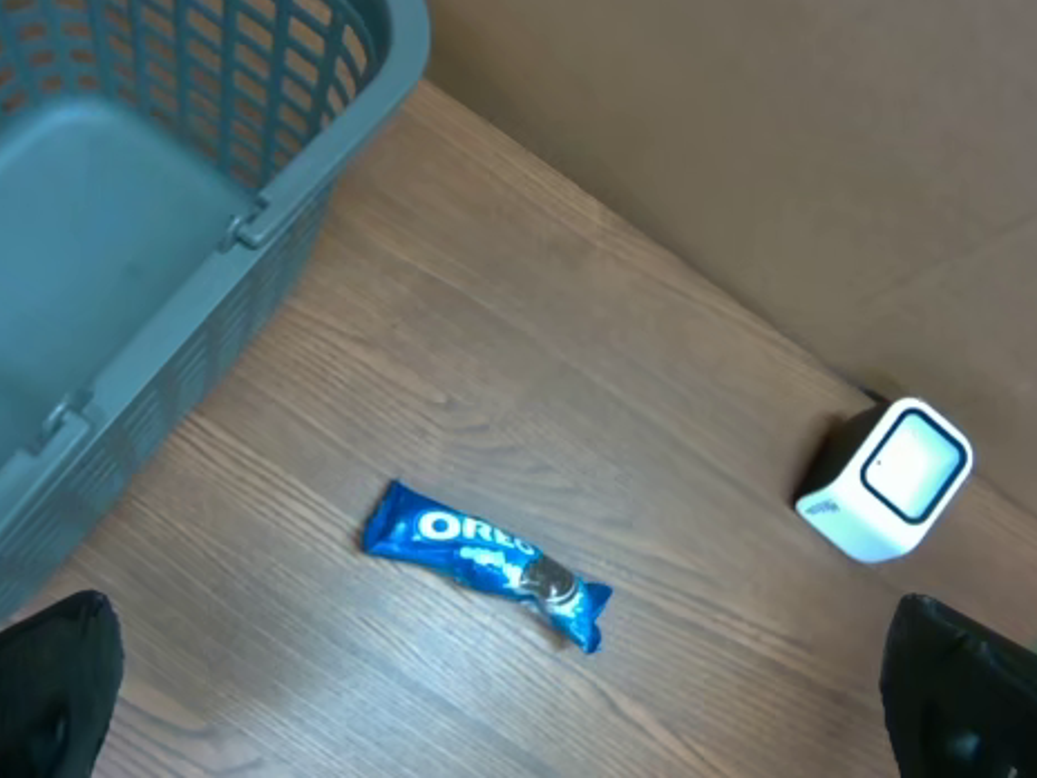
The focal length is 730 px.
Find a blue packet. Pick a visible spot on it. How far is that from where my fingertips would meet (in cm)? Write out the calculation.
Where the fingertips would meet: at (486, 636), depth ≈ 9.5 cm
Blue packet: at (423, 533), depth ≈ 51.6 cm
Forward = object depth - fingertip depth = 51.6 - 9.5 = 42.1 cm
Right of the fingertips ≈ -4.9 cm
Down from the fingertips ≈ 7.5 cm
Total distance = √(forward² + right² + down²) = √(42.1² + (-4.9)² + 7.5²) = 43.0 cm
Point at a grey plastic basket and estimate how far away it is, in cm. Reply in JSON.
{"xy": [70, 139], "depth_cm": 54.8}
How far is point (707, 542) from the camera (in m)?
0.618
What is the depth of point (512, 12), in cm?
59.8
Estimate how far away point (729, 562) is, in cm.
61.8
